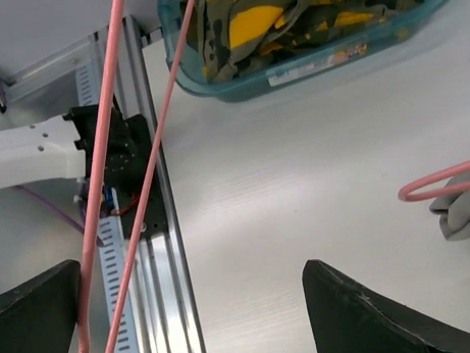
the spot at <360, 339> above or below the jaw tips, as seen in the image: Below.
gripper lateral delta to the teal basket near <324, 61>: Right by 159 mm.
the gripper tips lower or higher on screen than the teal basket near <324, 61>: Lower.
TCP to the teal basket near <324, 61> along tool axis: 384 mm.
